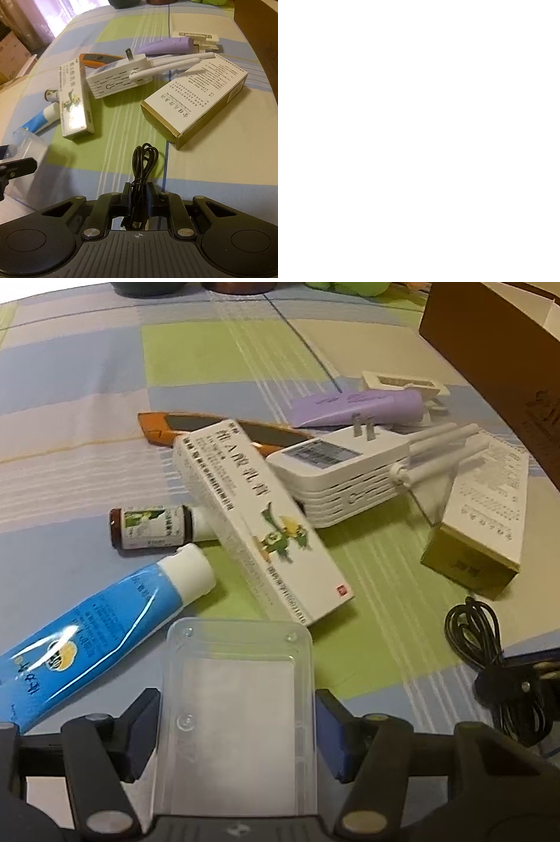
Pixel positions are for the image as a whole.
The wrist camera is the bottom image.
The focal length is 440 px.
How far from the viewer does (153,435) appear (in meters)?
0.303

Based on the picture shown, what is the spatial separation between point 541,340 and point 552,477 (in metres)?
0.134

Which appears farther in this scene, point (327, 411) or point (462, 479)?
point (327, 411)

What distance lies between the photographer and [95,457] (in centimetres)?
29.5

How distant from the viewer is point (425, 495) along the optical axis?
31.7 cm

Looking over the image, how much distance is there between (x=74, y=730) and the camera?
0.289 ft

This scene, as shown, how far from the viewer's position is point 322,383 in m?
0.396

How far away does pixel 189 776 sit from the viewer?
0.124m

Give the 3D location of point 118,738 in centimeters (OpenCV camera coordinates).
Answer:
(-4.0, 4.4, 9.8)

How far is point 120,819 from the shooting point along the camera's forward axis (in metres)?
0.057

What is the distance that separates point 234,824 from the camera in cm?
5.8

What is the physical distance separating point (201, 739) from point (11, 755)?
71 millimetres

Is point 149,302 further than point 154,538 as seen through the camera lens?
Yes

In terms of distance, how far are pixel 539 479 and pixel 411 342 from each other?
24.7 cm

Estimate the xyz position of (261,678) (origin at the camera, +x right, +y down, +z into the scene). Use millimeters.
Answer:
(-6, 40, 145)

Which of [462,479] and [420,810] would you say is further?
[462,479]

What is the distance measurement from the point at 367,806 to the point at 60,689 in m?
0.176

